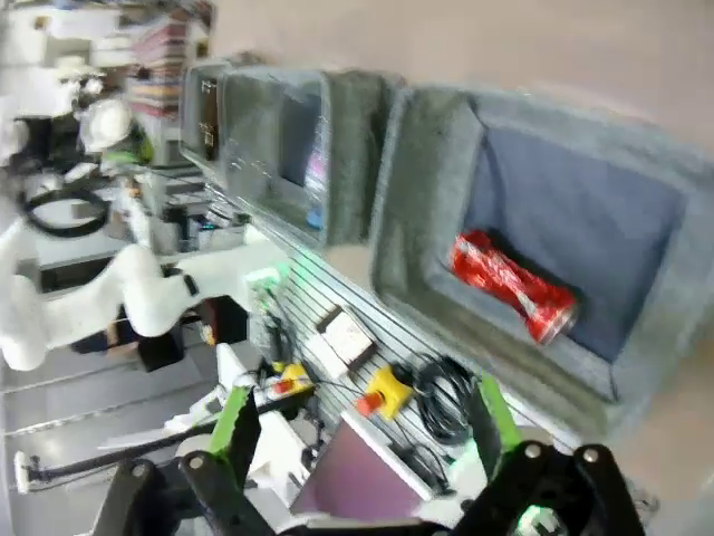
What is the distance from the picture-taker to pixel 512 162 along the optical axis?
13.43 inches

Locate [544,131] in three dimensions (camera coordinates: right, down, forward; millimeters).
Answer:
(160, -123, 305)

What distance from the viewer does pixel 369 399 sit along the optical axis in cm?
68.7

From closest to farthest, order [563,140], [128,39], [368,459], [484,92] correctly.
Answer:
[484,92] → [563,140] → [368,459] → [128,39]

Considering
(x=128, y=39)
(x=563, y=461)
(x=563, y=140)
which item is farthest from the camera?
(x=128, y=39)

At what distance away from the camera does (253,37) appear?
69.0 centimetres

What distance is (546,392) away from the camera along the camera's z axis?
0.979 ft

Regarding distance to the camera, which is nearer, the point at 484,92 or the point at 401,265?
the point at 484,92

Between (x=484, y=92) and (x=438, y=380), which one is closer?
(x=484, y=92)

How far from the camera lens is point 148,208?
217.0cm

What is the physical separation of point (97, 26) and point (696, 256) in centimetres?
451.0

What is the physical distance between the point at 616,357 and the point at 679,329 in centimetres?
6.8

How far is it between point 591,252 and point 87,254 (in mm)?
5548

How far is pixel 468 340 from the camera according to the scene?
14.01 inches

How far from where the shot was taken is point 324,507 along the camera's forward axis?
2.749ft

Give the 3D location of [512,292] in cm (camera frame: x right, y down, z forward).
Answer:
(13.3, 1.4, 33.0)

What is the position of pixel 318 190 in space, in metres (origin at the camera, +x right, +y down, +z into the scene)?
(-0.050, -0.109, 0.509)

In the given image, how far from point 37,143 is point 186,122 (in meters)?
0.55

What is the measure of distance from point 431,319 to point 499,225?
0.11 meters

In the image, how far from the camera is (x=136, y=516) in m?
0.07

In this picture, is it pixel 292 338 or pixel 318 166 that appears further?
pixel 292 338

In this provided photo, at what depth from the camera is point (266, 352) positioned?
44.28 inches

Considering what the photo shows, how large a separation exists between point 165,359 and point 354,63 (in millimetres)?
3604
